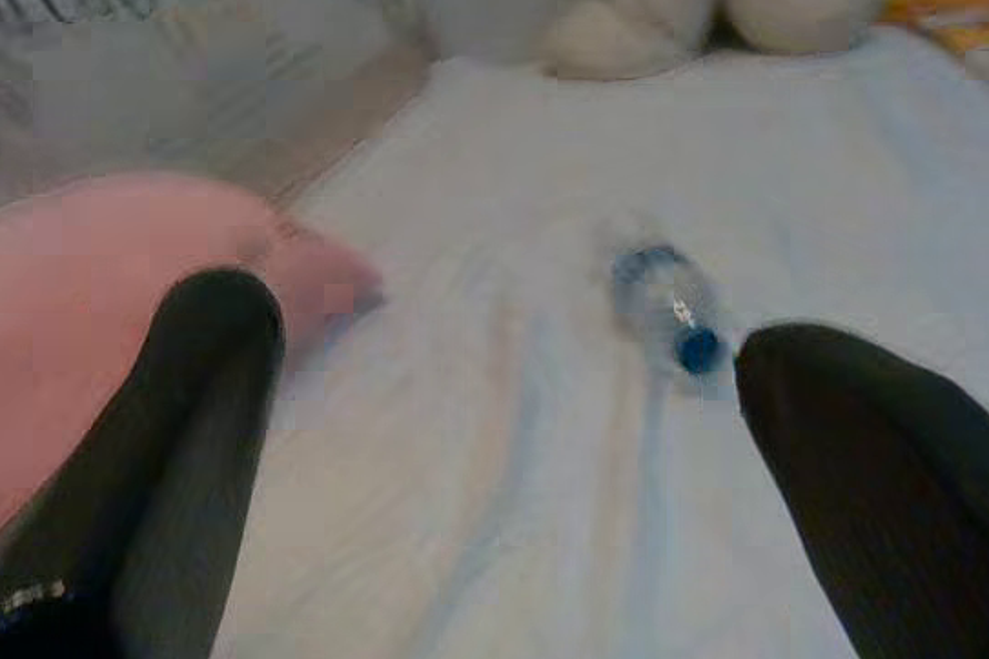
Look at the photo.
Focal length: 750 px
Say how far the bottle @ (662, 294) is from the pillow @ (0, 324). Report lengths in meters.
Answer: 0.38
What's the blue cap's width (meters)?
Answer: 0.03
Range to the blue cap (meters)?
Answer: 0.44
